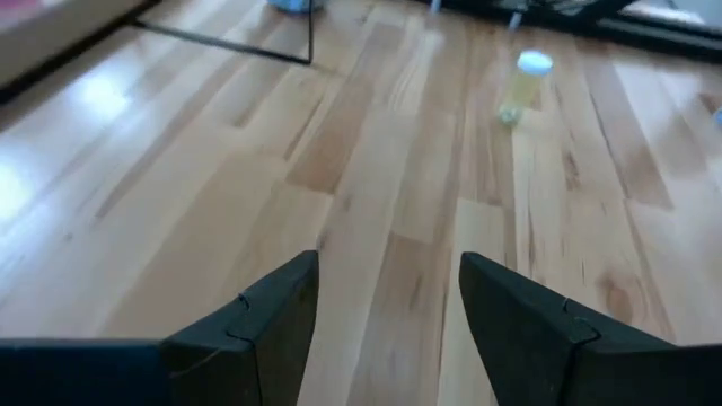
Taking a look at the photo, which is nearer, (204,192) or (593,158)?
(204,192)

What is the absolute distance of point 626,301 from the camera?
0.232 meters

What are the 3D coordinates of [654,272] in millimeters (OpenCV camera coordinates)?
(201, 46, 249)

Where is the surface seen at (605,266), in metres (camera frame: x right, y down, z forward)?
(0.165, 0.041, 0.247)

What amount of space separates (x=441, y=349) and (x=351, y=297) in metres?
0.058

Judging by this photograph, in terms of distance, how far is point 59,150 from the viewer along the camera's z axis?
26.2 cm

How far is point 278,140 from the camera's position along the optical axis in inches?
11.52

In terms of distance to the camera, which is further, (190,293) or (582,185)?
(582,185)

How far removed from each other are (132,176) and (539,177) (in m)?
0.308

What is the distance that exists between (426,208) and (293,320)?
0.199 metres

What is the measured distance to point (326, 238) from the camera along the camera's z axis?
23.9 centimetres

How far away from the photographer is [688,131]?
1.191 ft

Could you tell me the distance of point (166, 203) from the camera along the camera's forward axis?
243 mm

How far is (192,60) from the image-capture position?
1.154 feet

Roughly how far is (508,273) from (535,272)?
0.558 feet

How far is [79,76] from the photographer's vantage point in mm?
318

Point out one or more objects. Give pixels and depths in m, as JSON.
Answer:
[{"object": "pale bottle", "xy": [526, 81], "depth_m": 0.303}]

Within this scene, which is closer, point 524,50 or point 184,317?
point 184,317
